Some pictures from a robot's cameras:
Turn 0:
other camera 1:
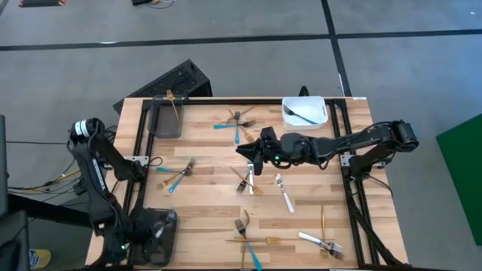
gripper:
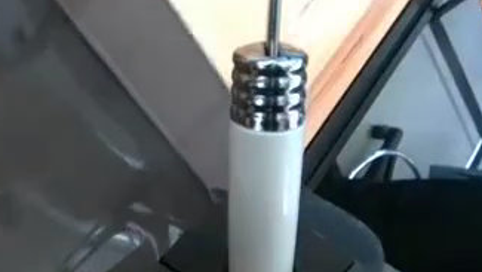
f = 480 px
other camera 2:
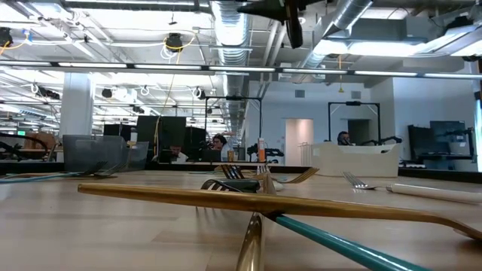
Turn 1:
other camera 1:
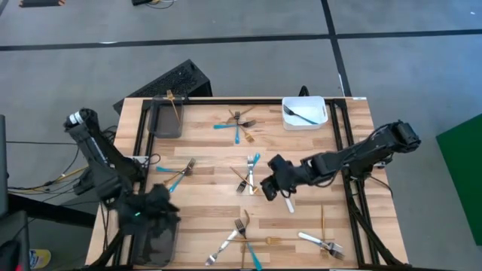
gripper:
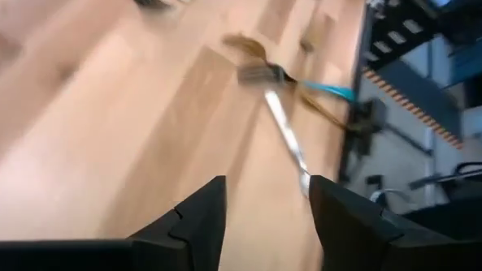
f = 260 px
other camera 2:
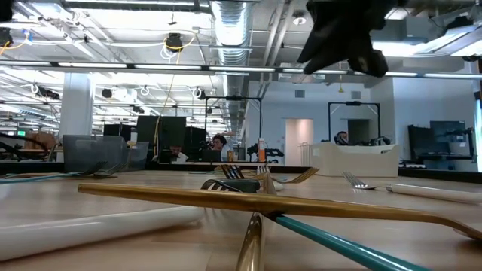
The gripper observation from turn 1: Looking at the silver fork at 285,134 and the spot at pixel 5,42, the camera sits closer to the spot at pixel 5,42.
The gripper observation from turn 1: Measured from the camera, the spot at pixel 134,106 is 267 mm away.
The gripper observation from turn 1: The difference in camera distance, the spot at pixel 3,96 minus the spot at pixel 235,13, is -146 mm.
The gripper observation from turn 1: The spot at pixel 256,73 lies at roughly 343 mm from the camera.
